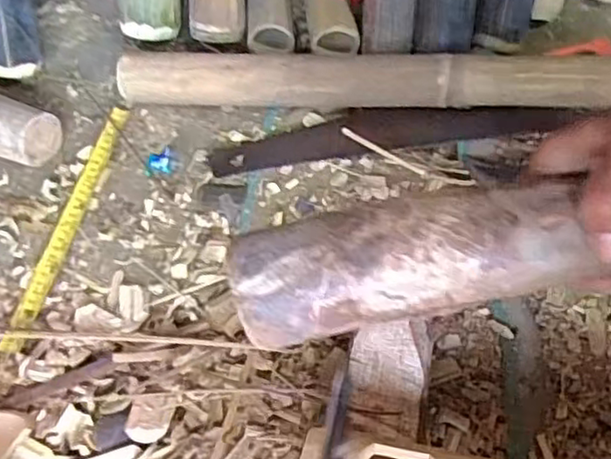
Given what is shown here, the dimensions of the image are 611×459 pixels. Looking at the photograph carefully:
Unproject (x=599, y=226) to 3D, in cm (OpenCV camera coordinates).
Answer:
(14.4, -0.2, 30.5)

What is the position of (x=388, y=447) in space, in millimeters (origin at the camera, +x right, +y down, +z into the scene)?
(59, 152, 451)

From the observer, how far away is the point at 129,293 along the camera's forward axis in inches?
25.59

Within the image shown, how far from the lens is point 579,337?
22.58 inches

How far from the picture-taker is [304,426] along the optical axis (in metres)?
0.56

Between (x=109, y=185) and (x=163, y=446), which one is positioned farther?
(x=109, y=185)

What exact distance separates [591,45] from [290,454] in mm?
569

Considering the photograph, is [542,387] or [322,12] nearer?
[542,387]

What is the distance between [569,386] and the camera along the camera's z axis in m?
0.55

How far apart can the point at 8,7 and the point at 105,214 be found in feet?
0.82

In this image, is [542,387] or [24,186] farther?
[24,186]

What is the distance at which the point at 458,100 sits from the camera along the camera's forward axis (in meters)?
0.70

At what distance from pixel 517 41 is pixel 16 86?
0.58 metres

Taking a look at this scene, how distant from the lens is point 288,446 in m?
0.55

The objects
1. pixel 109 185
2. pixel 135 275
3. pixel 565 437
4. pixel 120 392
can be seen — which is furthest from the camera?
pixel 109 185

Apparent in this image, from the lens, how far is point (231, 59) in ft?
2.39

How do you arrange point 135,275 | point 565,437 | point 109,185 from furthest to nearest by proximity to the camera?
point 109,185 > point 135,275 > point 565,437

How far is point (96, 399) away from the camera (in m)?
0.59

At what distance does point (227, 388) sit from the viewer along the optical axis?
1.904 ft

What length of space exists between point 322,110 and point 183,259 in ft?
0.74

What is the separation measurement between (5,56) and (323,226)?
0.57m

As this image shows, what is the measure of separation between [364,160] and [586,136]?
1.285 feet

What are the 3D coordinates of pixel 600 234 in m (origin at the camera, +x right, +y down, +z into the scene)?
(0.146, 0.002, 0.306)
